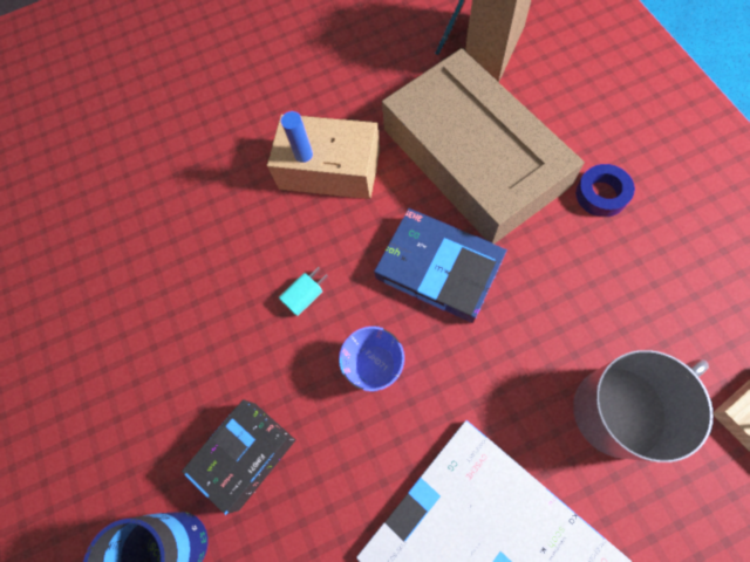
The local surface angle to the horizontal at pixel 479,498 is 0 deg.
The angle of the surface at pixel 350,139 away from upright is 90 deg.
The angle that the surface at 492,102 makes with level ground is 1 deg.
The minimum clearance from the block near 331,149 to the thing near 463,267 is 5.1 cm.
